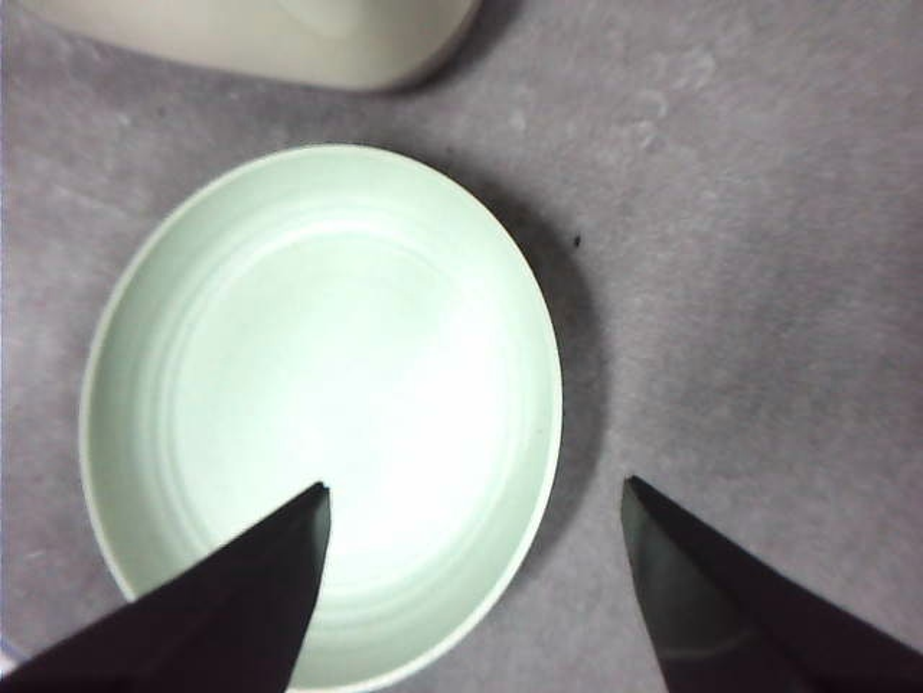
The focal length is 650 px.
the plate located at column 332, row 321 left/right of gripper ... Left
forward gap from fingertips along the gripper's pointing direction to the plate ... 14.5 cm
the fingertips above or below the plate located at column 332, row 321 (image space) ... Below
